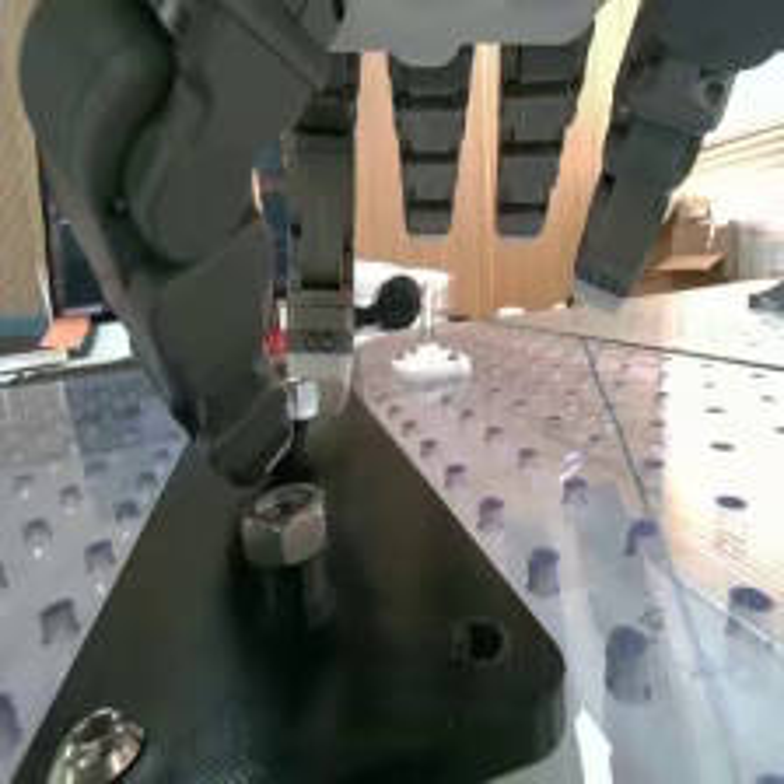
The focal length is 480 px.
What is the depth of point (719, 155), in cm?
258.7
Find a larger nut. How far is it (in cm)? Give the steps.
Position in the image: (288, 526)
Endpoints: (243, 526), (323, 526)
Size in pixels = 323 - 243 = 80 px
True size: about 1.3 cm
Distance = focal length * true size / size in pixels = 480 * 1.3 / 80 = 7.8 cm
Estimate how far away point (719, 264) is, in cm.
242.2
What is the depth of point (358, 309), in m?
1.186
